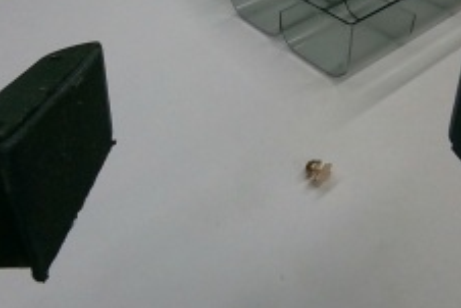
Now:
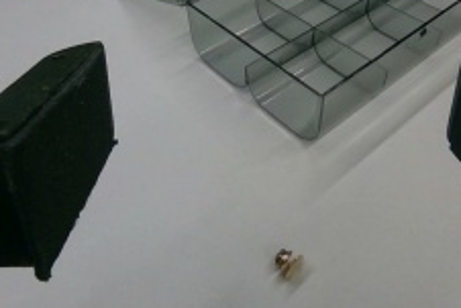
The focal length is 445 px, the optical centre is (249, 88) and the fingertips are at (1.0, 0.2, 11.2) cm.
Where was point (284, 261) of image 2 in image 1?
[313, 169]
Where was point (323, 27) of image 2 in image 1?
out of view
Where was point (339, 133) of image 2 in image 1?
[367, 73]
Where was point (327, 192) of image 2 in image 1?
[355, 119]
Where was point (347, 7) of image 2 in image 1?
out of view
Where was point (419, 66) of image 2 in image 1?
[445, 22]
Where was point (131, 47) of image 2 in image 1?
[171, 7]
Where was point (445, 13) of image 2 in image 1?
out of view
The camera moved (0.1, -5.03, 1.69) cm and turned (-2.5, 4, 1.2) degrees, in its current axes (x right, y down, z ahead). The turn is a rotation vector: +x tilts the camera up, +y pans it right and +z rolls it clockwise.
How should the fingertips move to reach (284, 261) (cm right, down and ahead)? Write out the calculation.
In image 1: (313, 169)
Lens distortion: small
Without the rotation = (313, 169) rotated by (2.5, -4, -1.2) degrees = (283, 148)
Disparity in y = 148 - 261 = -113 px
Pixels from centre = 148 - 88 = 60 px
Depth = (focal length × move down - pixels from centre × move ahead) / disparity = (445 × (-5.03) - 60 × 1.69) / (-113) = (-2238.35 - 101.4) / (-113) = -2339.75 / (-113) = 20.7 cm
Right of the camera = (x - centre x) × depth / focal length = (284 - 249) × 20.7 / 445 = 1.6 cm
Down from the camera = (y - centre y) × depth / focal length = (261 - 88) × 20.7 / 445 = 8.0 cm
Offset = (right, down, depth) - fingertips = (1.6, 8.0, 20.7) - (1.0, 0.2, 11.2) = (0.6, 7.8, 9.5) cm
Between the fingers? no
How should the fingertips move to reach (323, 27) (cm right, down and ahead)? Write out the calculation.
In image 1: out of view, so can't triangulate
Depth by eye ≈ 31.3 cm
Right of the camera = (x - centre x) × depth / focal length = (323 - 249) × 31.3 / 445 = 5.2 cm
Down from the camera = (y - centre y) × depth / focal length = (27 - 88) × 31.3 / 445 = -4.3 cm
Offset = (right, down, depth) - fingertips = (5.2, -4.3, 31.3) - (1.0, 0.2, 11.2) = (4.2, -4.5, 20.1) cm
Between the fingers? no
